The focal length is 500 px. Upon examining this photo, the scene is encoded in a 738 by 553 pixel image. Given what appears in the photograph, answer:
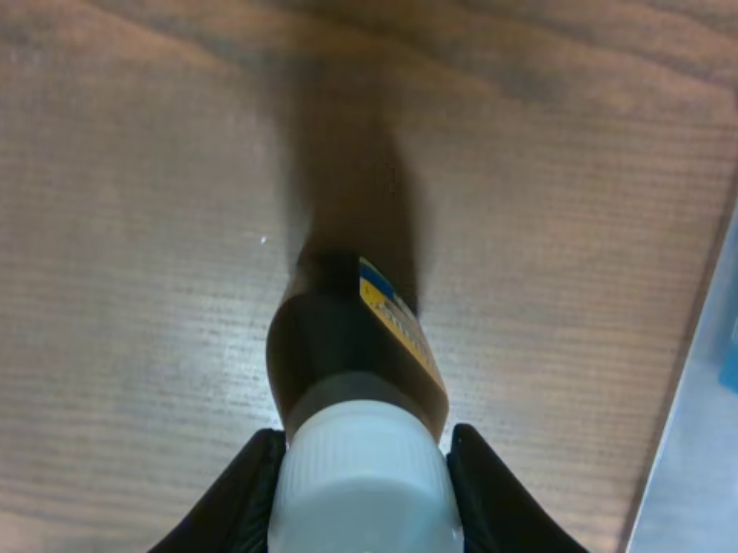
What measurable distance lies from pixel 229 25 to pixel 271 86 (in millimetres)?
22

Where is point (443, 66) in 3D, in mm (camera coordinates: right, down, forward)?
(24, -67, 161)

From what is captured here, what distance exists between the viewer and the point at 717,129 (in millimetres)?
170

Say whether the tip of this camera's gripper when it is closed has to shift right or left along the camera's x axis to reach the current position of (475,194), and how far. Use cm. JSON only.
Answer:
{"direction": "right", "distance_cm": 4.1}

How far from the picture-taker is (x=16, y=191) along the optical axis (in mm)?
163

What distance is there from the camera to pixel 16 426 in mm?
186

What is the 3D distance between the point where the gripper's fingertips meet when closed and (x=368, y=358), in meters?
0.021

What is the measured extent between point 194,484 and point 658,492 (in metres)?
0.188

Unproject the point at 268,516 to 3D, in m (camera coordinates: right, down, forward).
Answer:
(-0.016, 0.039, 0.079)

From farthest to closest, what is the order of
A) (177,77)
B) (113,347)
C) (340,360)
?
(113,347) > (177,77) > (340,360)

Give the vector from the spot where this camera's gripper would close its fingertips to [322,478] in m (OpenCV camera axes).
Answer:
(-0.003, -0.005, -0.023)

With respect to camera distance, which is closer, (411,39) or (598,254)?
(411,39)

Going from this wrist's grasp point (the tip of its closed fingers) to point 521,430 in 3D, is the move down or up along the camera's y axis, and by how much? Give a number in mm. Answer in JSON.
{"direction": "down", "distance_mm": 26}

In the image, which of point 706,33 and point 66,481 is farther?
point 66,481

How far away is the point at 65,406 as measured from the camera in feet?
0.605

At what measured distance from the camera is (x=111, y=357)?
18.0 centimetres

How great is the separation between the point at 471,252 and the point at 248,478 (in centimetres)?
12.3

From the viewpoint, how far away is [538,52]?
16.1 cm

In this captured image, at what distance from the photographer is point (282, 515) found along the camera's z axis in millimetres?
73

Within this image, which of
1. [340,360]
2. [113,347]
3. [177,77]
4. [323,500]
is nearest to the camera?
[323,500]

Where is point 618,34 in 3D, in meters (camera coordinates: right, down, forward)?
(0.080, -0.077, 0.161)

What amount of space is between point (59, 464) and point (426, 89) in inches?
7.75

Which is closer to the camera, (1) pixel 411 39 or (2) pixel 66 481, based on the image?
(1) pixel 411 39

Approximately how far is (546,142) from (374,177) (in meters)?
0.059

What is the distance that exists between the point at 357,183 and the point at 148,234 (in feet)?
0.243

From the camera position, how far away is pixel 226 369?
0.184 meters

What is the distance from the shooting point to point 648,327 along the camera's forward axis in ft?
0.616
